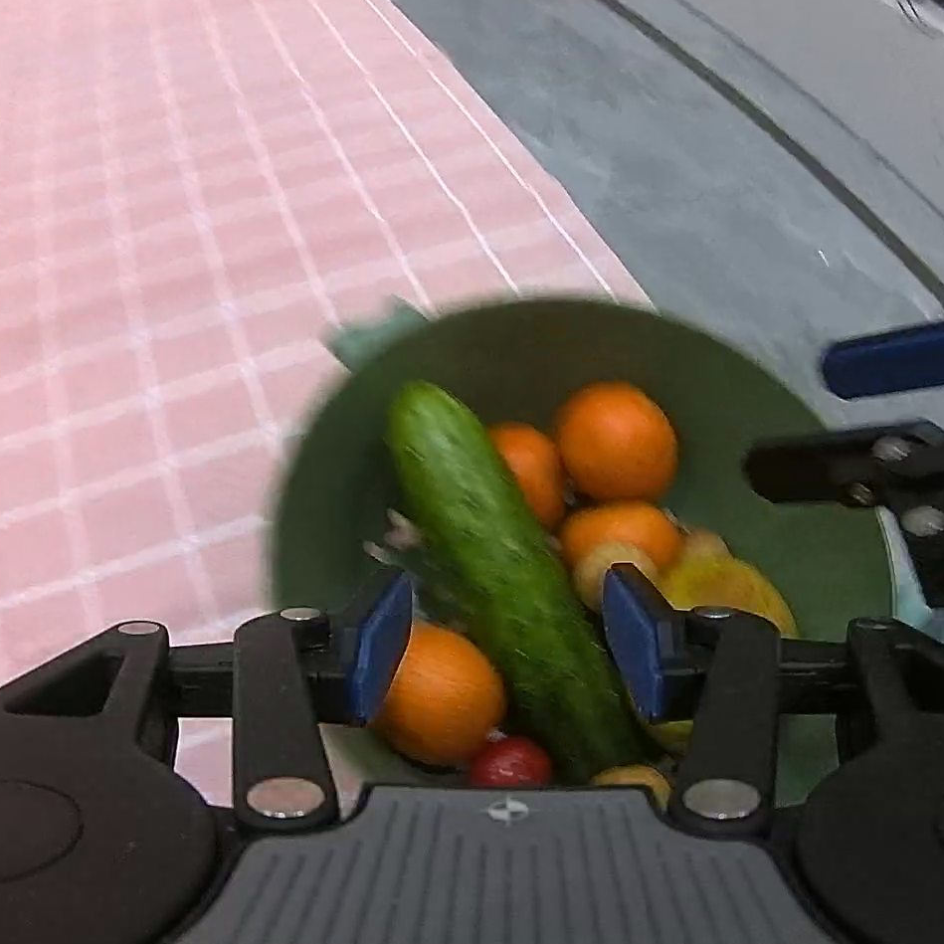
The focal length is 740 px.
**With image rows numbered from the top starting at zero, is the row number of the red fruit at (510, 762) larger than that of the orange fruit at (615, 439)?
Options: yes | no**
yes

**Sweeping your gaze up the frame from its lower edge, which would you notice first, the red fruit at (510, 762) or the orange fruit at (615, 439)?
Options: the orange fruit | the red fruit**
the red fruit

